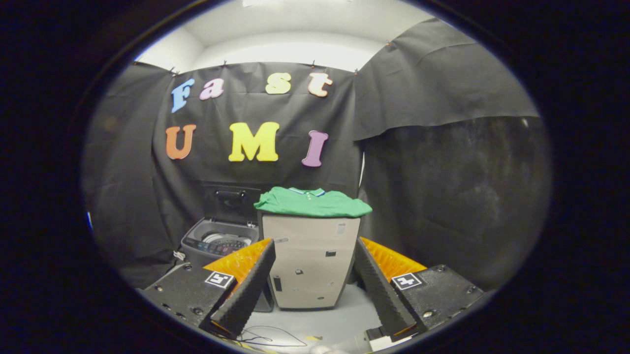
(1) Point to a pale cabinet.
Solution: (309, 260)
(2) What is the depth value of the folded green shirt?
Solution: Maybe 0.600 meters.
